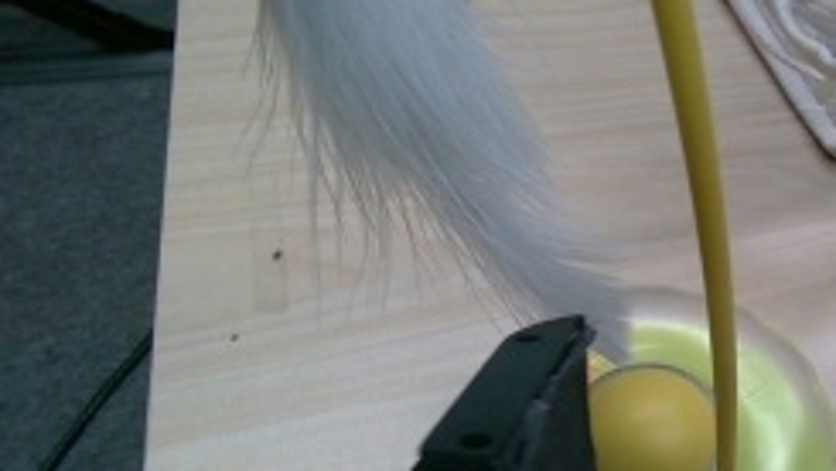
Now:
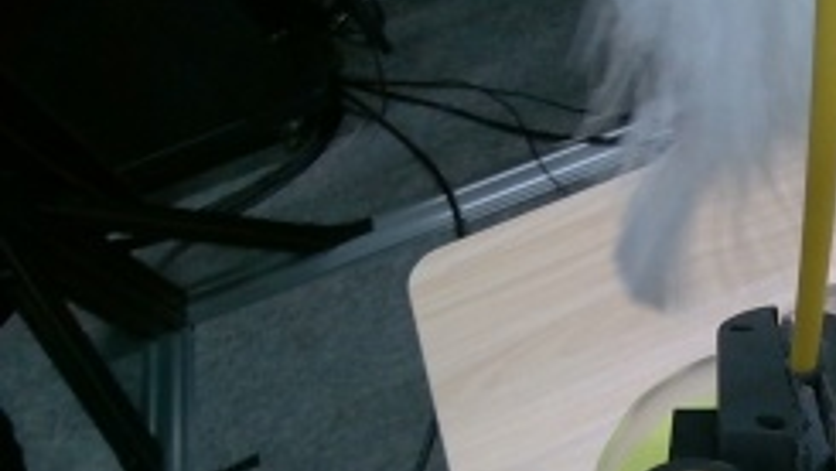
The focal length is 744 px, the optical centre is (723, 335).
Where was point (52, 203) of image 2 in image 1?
out of view
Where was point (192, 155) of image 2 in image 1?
out of view
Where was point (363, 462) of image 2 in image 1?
[119, 270]
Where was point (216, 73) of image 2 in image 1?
out of view
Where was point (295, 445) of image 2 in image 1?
[32, 238]
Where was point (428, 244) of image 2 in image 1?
hidden
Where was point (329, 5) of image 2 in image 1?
out of view
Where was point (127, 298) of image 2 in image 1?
out of view
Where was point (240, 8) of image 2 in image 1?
out of view
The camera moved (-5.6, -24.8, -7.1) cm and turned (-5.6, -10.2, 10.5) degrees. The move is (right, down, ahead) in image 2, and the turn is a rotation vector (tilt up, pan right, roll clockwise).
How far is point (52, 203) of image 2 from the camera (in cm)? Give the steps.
Match in image 1: out of view, so can't triangulate
Estimated depth ≈ 106.3 cm
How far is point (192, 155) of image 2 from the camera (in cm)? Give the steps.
Match in image 1: out of view, so can't triangulate
Estimated depth ≈ 139.6 cm
